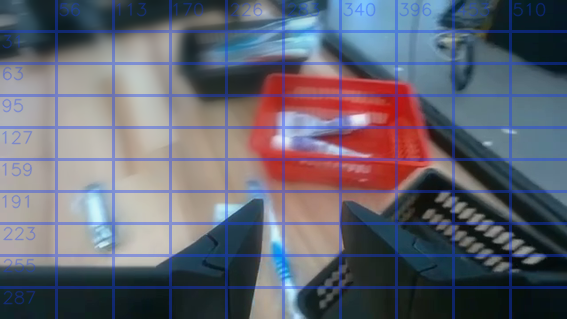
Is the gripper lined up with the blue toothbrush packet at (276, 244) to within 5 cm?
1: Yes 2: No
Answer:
2
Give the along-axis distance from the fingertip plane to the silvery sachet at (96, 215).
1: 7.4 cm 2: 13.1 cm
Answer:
2
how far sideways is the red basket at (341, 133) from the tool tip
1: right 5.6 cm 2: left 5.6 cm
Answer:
1
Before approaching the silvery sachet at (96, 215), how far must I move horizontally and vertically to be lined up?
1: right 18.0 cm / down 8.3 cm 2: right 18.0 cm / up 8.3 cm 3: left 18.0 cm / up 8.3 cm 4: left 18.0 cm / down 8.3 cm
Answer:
4
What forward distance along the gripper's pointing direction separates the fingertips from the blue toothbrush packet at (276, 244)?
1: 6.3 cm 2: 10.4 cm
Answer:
2
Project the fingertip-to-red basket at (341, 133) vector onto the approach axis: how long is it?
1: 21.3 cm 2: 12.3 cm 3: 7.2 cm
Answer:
1
